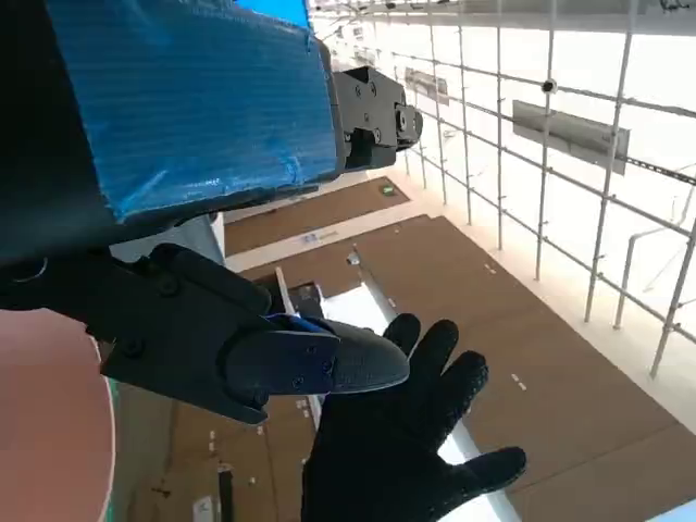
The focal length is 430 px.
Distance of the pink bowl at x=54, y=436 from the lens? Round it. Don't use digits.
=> Twenty-nine centimetres
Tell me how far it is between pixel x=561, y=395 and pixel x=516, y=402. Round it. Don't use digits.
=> Twenty-eight centimetres
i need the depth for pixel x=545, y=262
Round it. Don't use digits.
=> Three hundred sixty-eight centimetres
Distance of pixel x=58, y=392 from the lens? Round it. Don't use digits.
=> Twenty-nine centimetres
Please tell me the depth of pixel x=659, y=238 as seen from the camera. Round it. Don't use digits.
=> Two hundred eighty-six centimetres
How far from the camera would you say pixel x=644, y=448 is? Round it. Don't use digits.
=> Two hundred twenty-one centimetres
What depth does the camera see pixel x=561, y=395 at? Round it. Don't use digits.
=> Two hundred fifty-three centimetres
